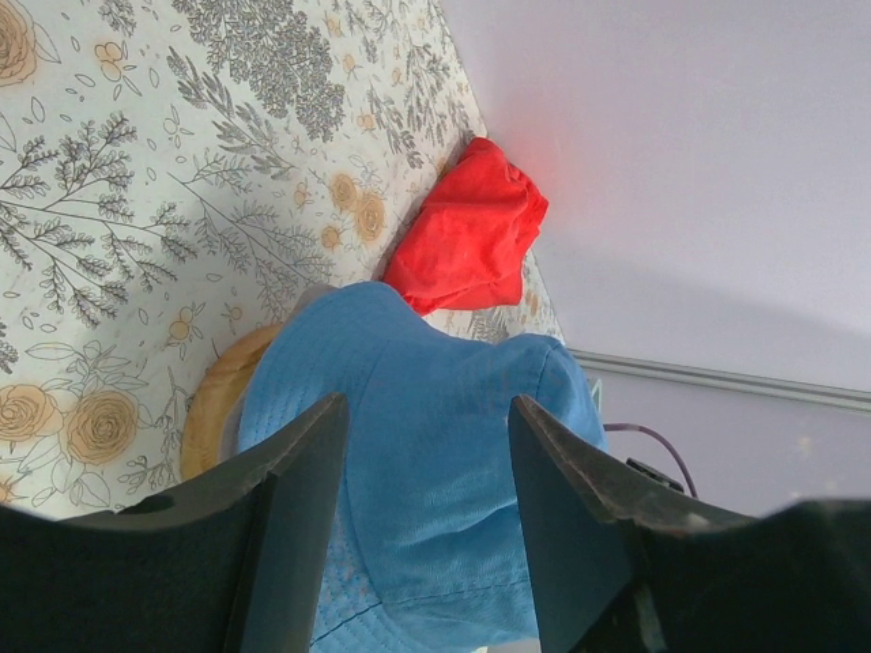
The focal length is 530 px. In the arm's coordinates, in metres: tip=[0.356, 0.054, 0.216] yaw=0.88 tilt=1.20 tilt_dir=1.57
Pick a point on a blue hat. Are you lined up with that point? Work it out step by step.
Blue hat: at (425, 574)
Spot straight below the gripper: (31, 326)
Error right in the picture ≈ 0.056 m
Error up in the picture ≈ -0.108 m
Picture right, in the arm's axes = (cos(yaw), sin(yaw)) = (cos(0.88), sin(0.88)) = (0.637, 0.771)
Picture up, in the arm's axes = (-sin(yaw), cos(yaw)) = (-0.771, 0.637)
Move = error right × picture right + error up × picture up = 0.056 × (0.637, 0.771) + (-0.108) × (-0.771, 0.637) = (0.119, -0.026) m
Target = tip + move = (0.356, 0.054) + (0.119, -0.026) = (0.475, 0.028) m
Length of the move = √(0.119² + (-0.026)²) = 0.122 m
Lined up (within 0.02 m)? 0.122 ≥ 0.02, so no
